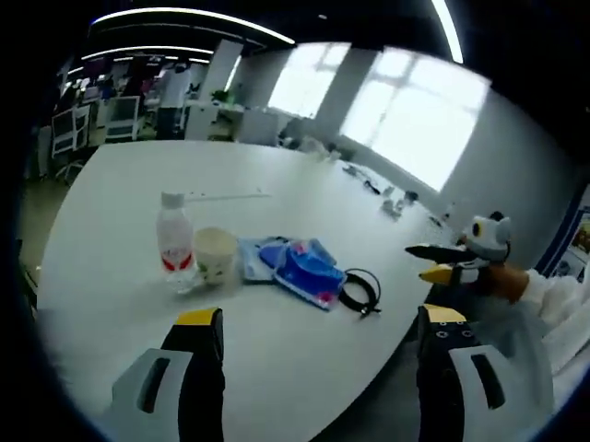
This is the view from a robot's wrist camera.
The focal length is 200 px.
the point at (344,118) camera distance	267 cm
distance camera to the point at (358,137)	262 cm
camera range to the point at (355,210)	83 cm
